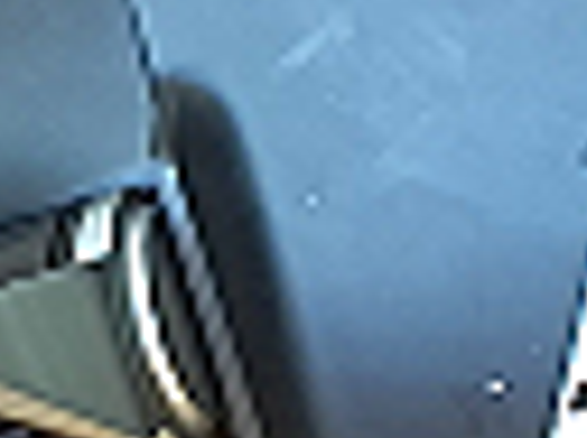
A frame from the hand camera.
From the viewpoint of this photo, the spot at [479, 414] is 38.2 cm away.
The depth gap between the spot at [60, 284] and the farther spot at [545, 405] is 6.4 cm.
The real-world distance between the spot at [545, 405] and the spot at [200, 237] is approximately 16.9 cm.
The spot at [79, 377] is at a depth of 31.1 cm.
Along the camera's viewing axis, the spot at [200, 237] is 39.7 cm out.
In this image, the depth of the spot at [386, 405] is roughly 38.9 cm.
